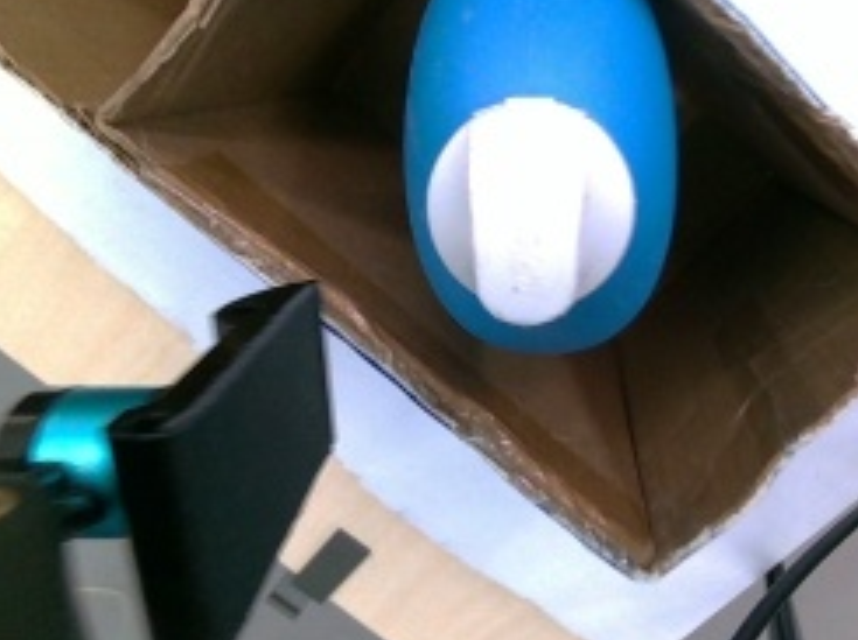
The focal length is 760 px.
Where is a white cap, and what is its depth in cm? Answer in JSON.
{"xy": [530, 197], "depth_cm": 10.8}
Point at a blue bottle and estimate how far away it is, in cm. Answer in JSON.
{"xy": [541, 145], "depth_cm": 11.0}
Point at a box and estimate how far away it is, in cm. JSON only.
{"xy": [201, 15], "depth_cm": 14.2}
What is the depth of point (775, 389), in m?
0.181
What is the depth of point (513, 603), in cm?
39.3
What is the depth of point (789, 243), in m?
0.237
